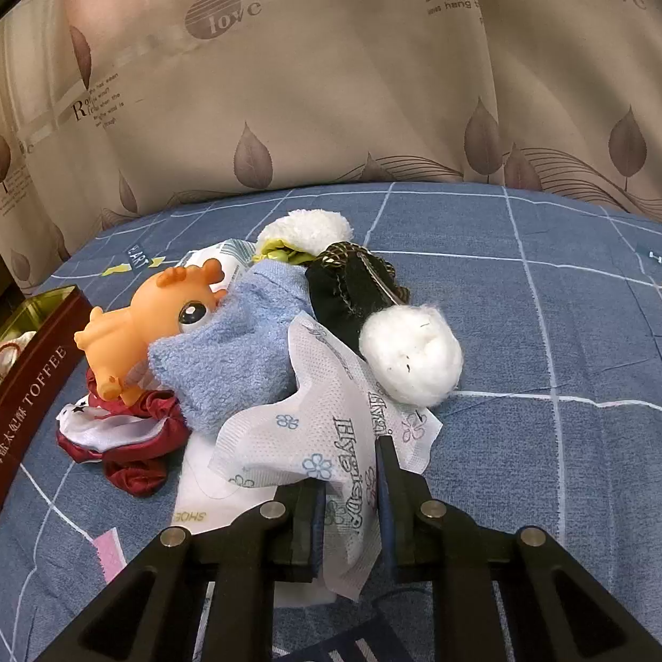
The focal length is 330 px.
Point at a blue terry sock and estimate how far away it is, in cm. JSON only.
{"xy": [242, 342], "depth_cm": 13.5}
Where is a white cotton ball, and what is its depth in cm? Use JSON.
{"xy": [411, 353], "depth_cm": 13.2}
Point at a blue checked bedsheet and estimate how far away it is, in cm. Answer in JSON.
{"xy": [595, 332], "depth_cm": 15.6}
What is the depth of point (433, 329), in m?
0.137
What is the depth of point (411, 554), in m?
0.063
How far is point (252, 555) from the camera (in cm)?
5.9
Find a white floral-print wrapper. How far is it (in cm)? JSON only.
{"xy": [322, 428], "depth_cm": 9.9}
